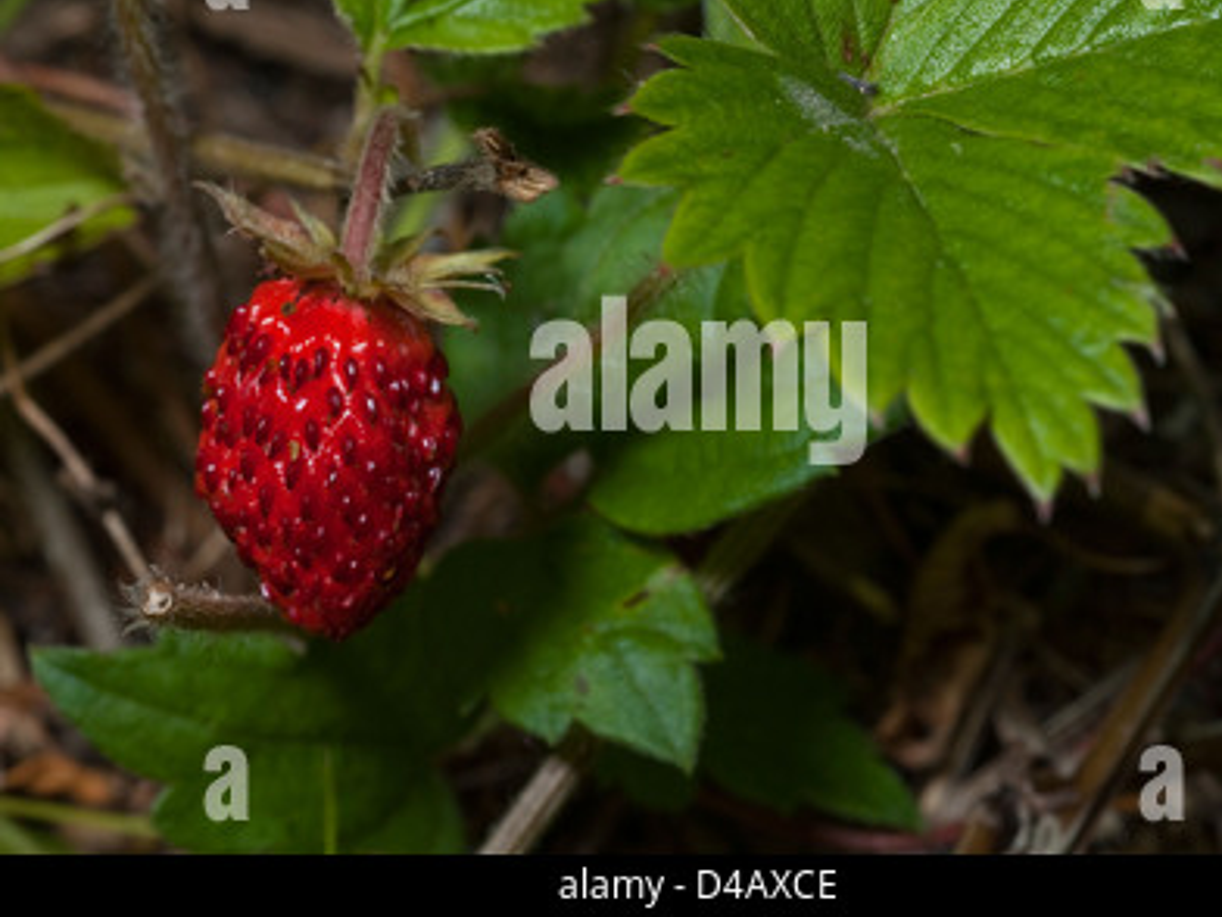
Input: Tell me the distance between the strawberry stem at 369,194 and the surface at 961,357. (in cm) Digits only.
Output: 2.6
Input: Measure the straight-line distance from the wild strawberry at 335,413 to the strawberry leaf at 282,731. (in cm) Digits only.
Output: 2.1
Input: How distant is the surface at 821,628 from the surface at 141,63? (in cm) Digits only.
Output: 4.8
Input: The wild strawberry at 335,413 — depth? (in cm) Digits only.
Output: 10.6
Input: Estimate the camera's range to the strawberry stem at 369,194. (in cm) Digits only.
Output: 10.8
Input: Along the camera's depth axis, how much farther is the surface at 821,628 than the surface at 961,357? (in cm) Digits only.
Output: 4.6
